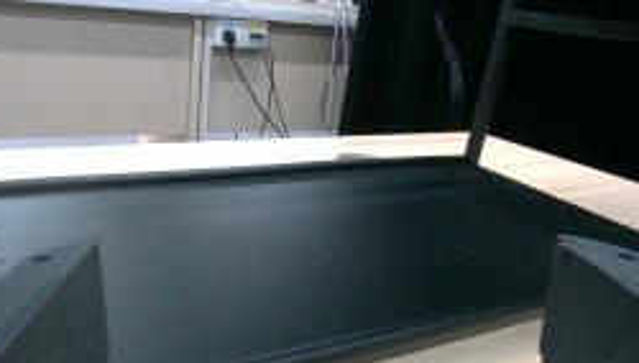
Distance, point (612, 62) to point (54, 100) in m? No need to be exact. ~1.2 metres
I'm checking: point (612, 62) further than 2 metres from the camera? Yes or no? no
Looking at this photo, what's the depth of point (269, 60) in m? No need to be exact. ~1.6 metres
